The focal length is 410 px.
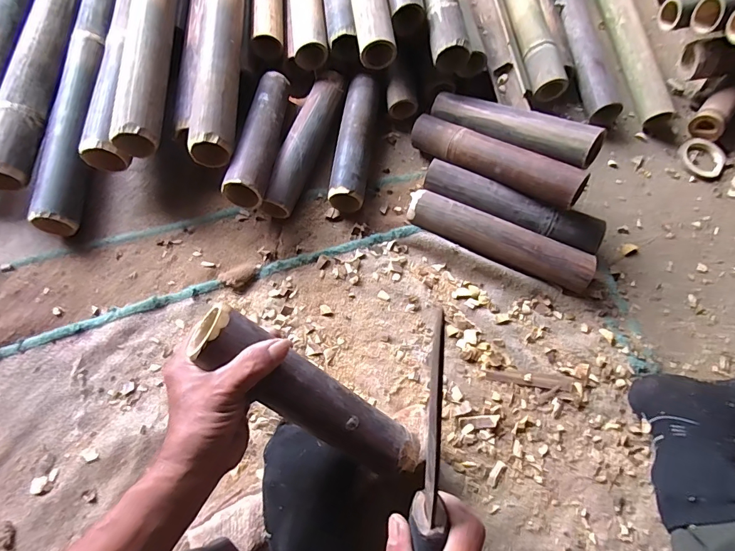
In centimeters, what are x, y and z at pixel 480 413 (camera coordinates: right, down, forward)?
(15.2, 18.6, 55.5)

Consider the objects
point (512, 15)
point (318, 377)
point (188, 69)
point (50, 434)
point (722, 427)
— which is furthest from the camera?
point (512, 15)

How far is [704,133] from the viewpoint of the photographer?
714 millimetres

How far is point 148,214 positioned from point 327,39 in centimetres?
39.9

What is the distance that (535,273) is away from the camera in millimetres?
592

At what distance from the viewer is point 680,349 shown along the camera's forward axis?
0.599m

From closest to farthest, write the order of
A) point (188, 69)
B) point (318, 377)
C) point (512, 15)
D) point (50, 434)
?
1. point (318, 377)
2. point (50, 434)
3. point (188, 69)
4. point (512, 15)

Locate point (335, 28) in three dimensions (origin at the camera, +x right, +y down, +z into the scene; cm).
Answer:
(-5.1, -39.5, 65.8)

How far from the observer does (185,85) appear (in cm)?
64.1

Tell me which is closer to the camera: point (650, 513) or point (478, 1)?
point (650, 513)

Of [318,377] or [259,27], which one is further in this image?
[259,27]

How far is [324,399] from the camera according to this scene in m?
0.389

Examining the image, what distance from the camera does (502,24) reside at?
705 millimetres

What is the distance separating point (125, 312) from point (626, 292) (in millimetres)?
742

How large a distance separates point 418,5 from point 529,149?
0.921 ft

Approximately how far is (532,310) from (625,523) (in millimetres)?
287

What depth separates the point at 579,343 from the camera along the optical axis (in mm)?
592

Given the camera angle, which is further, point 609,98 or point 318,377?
point 609,98

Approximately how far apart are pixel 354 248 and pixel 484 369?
259 millimetres

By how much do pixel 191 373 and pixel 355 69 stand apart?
1.896 ft

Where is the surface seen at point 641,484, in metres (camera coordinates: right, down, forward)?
(0.354, 0.271, 0.533)

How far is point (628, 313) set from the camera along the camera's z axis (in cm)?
61.0

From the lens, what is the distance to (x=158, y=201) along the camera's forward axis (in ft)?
2.131
